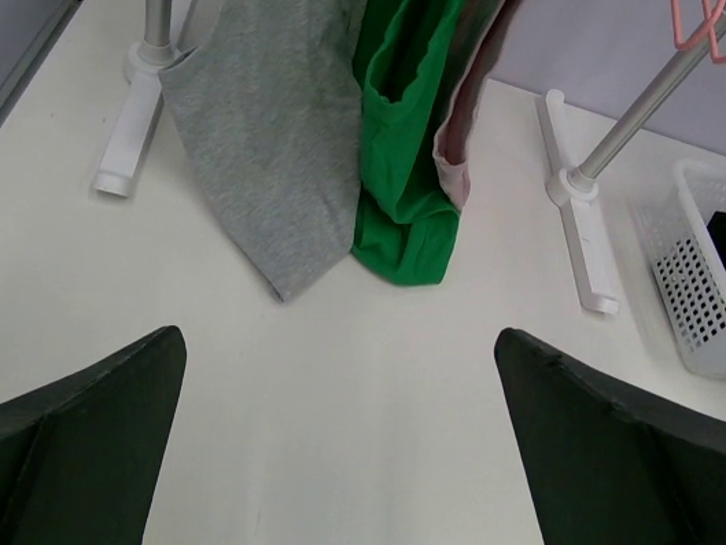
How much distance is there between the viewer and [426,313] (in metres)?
0.513

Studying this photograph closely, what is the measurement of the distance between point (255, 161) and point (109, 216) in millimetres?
138

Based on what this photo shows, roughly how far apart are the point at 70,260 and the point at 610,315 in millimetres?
539

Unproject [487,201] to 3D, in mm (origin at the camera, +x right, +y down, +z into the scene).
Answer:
(147, -84, 633)

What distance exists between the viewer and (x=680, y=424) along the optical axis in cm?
8.4

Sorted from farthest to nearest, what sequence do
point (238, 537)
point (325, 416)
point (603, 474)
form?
1. point (325, 416)
2. point (238, 537)
3. point (603, 474)

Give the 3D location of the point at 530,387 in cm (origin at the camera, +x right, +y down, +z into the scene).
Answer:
(4.0, 2.8, 12.9)

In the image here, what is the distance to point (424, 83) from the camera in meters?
0.384

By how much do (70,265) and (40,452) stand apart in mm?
396

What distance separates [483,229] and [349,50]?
0.241 metres

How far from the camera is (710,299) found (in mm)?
536

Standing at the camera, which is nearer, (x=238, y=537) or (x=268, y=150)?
(x=238, y=537)

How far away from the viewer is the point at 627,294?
2.035 ft

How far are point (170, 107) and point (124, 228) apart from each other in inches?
4.47

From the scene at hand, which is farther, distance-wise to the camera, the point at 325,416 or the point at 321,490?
the point at 325,416

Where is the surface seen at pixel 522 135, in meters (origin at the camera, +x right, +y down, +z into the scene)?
(0.217, -0.187, 0.732)

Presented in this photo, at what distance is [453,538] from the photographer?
1.330ft

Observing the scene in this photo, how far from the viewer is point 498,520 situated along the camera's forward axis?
0.424m

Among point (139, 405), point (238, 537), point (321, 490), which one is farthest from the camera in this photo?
point (321, 490)

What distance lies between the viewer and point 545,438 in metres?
0.119

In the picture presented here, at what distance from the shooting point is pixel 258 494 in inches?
14.92

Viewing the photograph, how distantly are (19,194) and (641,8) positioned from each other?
0.752 meters

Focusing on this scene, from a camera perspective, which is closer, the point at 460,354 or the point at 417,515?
the point at 417,515
